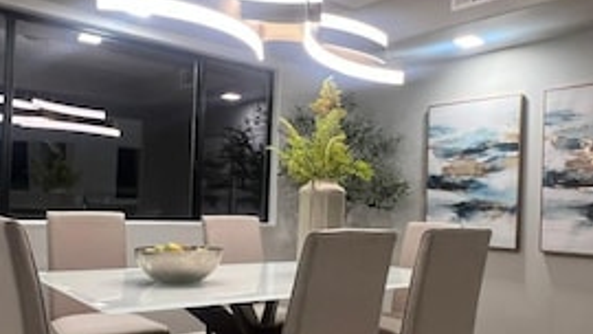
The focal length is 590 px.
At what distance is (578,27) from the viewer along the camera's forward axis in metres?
3.53

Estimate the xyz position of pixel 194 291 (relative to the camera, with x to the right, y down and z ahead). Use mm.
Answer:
(-333, 418, 1979)

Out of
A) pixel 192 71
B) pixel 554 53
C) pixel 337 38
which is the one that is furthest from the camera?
pixel 192 71

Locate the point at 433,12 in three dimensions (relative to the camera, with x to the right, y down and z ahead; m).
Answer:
(0.90, -0.99, 3.80)

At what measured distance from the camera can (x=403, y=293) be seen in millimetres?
3188

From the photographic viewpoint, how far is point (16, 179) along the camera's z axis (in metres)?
3.66

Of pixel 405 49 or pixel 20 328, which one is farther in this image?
pixel 405 49

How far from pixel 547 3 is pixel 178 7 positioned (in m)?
2.05

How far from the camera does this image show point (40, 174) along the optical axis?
3746mm

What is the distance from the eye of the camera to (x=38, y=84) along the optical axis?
3.76 m

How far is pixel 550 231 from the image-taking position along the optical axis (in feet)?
11.9

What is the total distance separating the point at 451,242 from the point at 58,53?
9.41 feet

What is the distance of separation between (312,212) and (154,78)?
2.12 m

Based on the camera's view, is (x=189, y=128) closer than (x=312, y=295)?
No

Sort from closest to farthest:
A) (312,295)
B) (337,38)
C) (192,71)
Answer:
(312,295)
(337,38)
(192,71)

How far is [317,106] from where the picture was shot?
8.44ft

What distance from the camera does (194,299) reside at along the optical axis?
1.80 metres

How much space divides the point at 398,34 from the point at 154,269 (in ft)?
8.39

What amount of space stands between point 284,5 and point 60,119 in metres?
1.99

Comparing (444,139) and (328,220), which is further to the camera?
(444,139)

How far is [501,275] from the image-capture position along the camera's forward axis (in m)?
3.93

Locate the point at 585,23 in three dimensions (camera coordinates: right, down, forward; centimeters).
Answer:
(174, -86, 345)

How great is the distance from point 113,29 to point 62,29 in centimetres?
30
